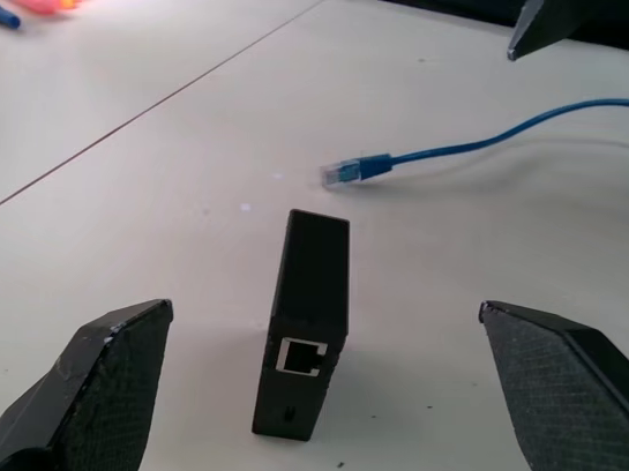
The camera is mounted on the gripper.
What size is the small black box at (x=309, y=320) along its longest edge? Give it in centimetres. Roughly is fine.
Approximately 7 cm.
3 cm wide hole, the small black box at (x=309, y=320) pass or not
yes
